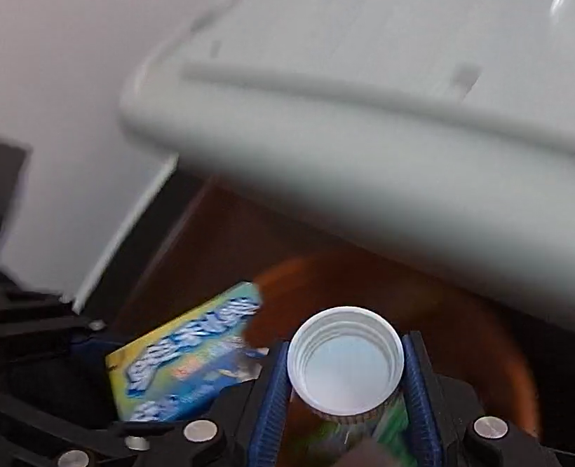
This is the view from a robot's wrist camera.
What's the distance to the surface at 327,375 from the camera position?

around 113 millimeters

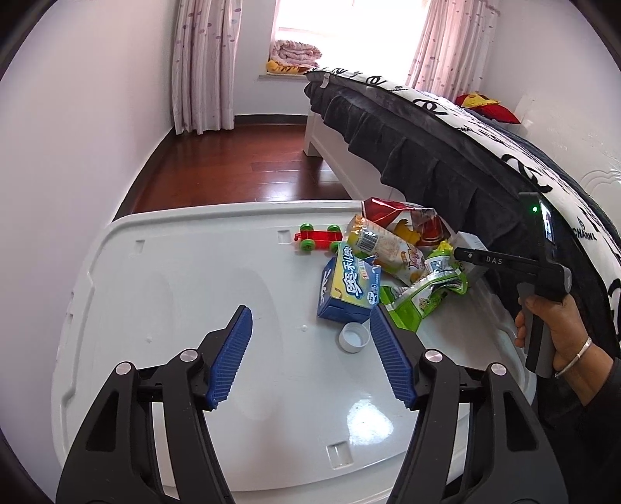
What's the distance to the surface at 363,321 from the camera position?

around 249 millimeters

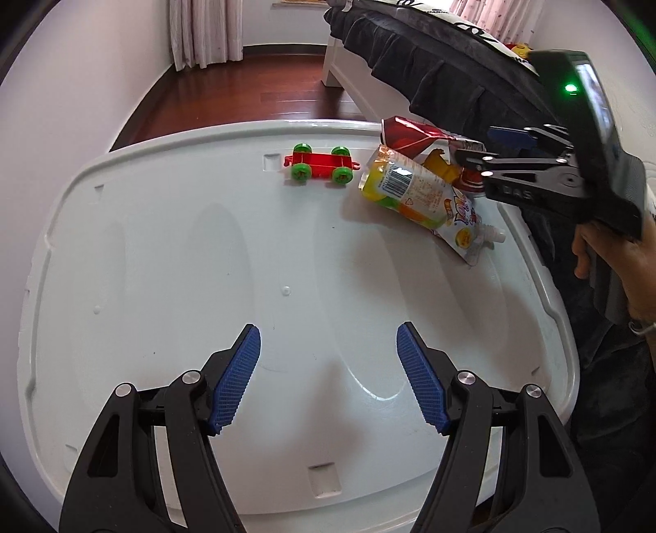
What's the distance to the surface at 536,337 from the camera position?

around 196 millimeters

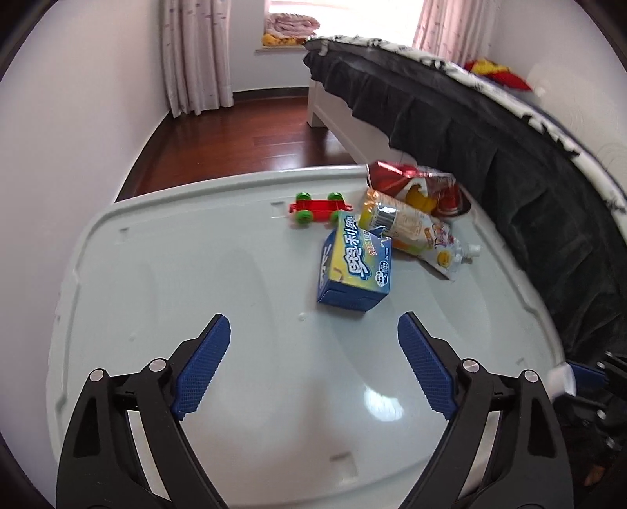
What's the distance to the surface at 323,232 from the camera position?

around 276 millimeters

